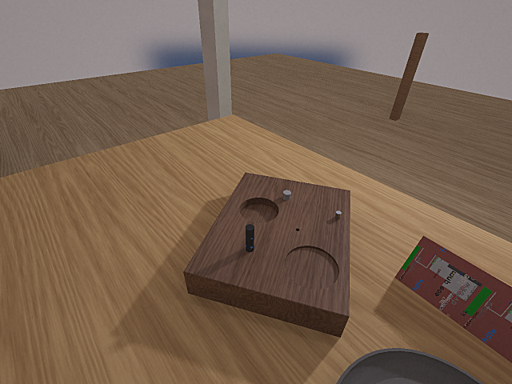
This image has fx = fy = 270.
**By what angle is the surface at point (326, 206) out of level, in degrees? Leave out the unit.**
0

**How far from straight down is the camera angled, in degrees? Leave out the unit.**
54

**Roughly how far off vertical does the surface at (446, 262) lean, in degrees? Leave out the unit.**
28

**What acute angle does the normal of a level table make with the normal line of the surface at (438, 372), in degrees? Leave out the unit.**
31

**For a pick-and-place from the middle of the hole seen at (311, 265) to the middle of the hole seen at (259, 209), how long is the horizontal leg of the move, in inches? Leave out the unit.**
3.7

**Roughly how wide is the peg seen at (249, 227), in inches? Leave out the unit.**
0.3

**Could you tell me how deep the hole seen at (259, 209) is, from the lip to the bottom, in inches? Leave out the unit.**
0.4

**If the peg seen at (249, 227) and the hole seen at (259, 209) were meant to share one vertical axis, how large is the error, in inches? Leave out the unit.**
2.5

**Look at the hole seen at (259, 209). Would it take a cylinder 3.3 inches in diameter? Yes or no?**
no

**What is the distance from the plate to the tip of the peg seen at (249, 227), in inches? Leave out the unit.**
1.2

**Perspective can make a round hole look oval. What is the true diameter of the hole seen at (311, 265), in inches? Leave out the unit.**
2.0

